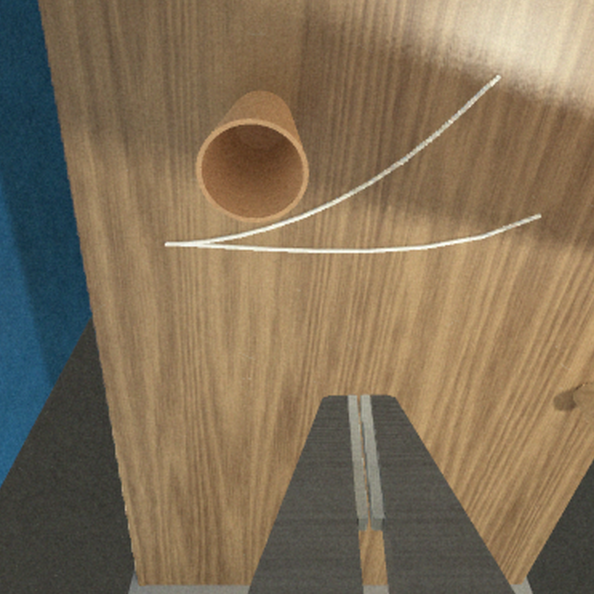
the cup near (253, 160) lateral displacement from the gripper axis: left by 5.4 centimetres
tool tip to the cup near (253, 160) along axis: 26.5 centimetres
side offset from the jaws to point (489, 13): right by 11.2 centimetres
left or right from the jaws to point (389, 338): right
gripper tip distance to point (335, 380): 42.1 centimetres
